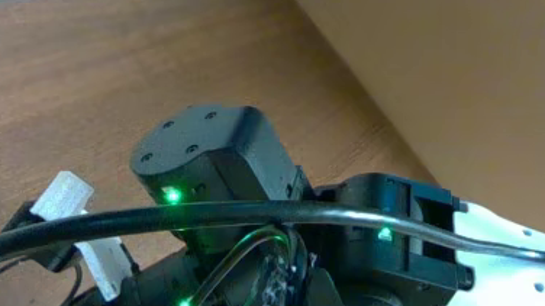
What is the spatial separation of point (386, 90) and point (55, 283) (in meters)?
0.716

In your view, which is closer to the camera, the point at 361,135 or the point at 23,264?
the point at 23,264

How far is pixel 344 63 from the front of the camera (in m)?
0.984

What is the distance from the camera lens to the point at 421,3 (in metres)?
0.854

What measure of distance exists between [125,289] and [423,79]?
76.9cm

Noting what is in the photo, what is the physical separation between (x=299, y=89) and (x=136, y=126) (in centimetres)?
34.1

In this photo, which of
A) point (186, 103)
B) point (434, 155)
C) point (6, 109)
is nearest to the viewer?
point (6, 109)

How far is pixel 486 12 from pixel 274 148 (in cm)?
71.7

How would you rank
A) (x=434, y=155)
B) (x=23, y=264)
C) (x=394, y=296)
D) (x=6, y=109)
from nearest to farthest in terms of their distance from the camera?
(x=394, y=296) → (x=23, y=264) → (x=6, y=109) → (x=434, y=155)

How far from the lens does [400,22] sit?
88.8 cm

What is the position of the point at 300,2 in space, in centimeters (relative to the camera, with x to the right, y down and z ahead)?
(6.2, -32.3, 98.8)

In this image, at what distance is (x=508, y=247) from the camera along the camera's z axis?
0.227 m

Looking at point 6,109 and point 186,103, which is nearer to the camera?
point 6,109

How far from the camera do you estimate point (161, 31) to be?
2.254 ft

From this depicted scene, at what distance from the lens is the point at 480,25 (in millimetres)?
810

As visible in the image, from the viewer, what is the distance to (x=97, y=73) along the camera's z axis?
57.9 cm

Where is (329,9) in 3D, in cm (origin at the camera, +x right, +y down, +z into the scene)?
(12.0, -29.9, 96.0)

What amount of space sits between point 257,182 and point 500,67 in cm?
75.1

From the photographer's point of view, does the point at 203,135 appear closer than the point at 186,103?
Yes

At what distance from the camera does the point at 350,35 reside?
3.134ft

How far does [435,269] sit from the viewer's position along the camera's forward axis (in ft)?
0.729

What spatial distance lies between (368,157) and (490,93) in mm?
257

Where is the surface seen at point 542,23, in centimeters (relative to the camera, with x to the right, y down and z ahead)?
(45.9, -21.8, 75.5)
